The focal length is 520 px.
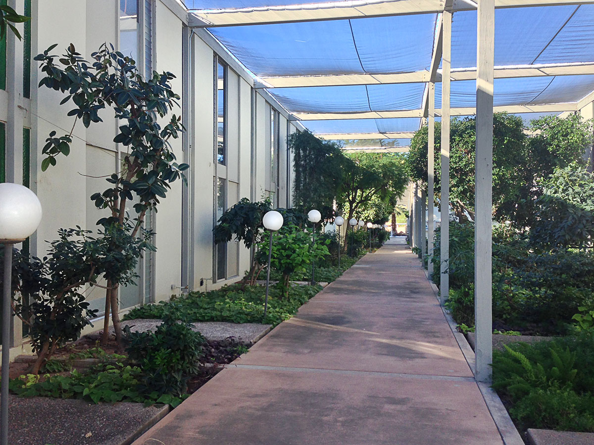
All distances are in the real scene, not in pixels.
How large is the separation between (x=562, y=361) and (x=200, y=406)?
9.94ft

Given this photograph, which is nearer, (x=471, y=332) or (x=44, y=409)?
(x=44, y=409)

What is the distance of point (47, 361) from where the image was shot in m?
4.88

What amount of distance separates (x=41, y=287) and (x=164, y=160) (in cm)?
203

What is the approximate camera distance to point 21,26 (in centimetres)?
545

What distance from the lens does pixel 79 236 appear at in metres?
6.55

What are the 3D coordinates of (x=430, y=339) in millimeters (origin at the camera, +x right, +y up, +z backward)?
(1722, -1511, -6766)

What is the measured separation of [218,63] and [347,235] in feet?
46.1

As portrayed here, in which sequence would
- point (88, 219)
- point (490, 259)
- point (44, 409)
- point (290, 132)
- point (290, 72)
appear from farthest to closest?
1. point (290, 132)
2. point (290, 72)
3. point (88, 219)
4. point (490, 259)
5. point (44, 409)

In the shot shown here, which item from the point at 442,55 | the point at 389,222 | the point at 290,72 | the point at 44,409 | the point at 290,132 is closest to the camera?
the point at 44,409

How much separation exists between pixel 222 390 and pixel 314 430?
116 cm

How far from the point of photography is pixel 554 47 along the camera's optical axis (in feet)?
37.3

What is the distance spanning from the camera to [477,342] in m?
4.93

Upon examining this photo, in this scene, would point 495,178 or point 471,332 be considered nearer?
point 471,332

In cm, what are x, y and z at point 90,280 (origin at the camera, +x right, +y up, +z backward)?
(-193, -54, -490)

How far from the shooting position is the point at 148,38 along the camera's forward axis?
336 inches

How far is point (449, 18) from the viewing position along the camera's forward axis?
9.24 metres

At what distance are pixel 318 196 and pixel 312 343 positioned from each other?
11419 mm

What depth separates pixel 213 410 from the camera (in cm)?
404

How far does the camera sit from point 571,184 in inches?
311

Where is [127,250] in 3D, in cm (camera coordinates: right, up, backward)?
(-169, -28, -521)

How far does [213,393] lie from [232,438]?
995 millimetres

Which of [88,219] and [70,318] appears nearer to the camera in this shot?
[70,318]
